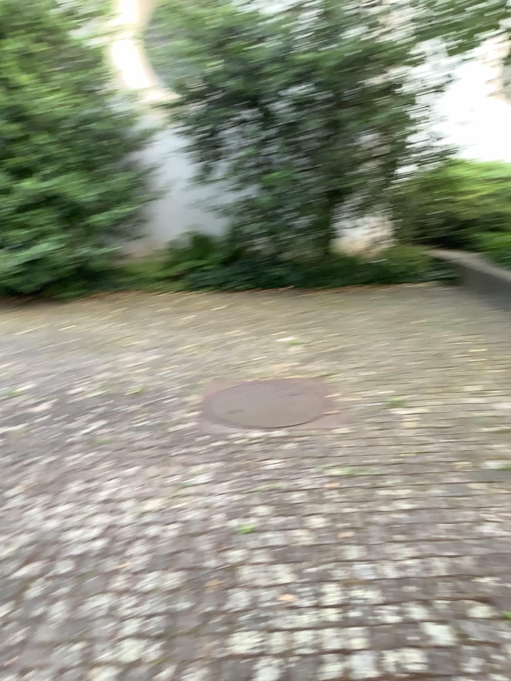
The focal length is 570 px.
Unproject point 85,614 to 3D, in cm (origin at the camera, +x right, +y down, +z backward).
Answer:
(-60, 96, -198)

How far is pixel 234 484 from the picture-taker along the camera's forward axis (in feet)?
9.09

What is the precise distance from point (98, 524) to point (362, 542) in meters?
1.14

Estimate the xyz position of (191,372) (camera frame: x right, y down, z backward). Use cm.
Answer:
(-51, 27, -443)

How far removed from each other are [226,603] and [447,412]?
200cm

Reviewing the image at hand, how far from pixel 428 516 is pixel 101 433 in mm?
1944

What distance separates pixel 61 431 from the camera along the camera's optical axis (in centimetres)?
347

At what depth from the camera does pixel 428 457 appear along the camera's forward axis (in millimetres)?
2932

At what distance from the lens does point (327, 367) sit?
14.6ft

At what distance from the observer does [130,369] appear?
454 cm

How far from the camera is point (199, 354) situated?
490 centimetres

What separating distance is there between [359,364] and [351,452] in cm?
151

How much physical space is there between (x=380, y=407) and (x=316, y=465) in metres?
0.88

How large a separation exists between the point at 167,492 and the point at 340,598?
1.04 m

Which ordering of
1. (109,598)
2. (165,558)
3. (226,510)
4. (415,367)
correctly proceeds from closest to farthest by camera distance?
(109,598)
(165,558)
(226,510)
(415,367)

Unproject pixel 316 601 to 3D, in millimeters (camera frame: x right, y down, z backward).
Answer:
(211, 923, -1992)

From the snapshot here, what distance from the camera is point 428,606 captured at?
1.94m

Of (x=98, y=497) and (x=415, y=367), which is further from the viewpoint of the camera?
(x=415, y=367)

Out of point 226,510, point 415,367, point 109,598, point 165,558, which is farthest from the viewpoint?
point 415,367

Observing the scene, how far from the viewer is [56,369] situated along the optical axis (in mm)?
4605

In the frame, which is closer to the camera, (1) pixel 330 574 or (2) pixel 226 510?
(1) pixel 330 574

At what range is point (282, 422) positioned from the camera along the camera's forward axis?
3453mm

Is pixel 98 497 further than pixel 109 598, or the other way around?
pixel 98 497
